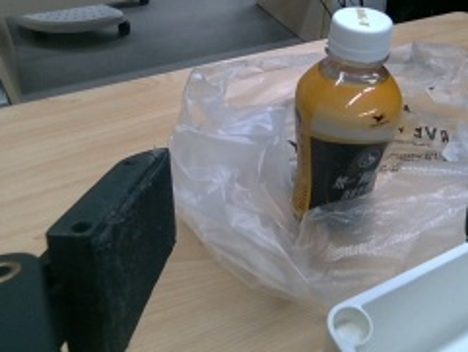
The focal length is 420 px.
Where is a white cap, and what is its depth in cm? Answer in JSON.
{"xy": [358, 43], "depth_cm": 19.6}
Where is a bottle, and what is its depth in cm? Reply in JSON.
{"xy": [348, 92], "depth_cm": 20.8}
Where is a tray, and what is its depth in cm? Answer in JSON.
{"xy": [435, 327], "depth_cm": 23.8}
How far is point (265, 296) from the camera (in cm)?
27.2
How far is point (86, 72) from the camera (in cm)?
160.8
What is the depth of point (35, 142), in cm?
37.3
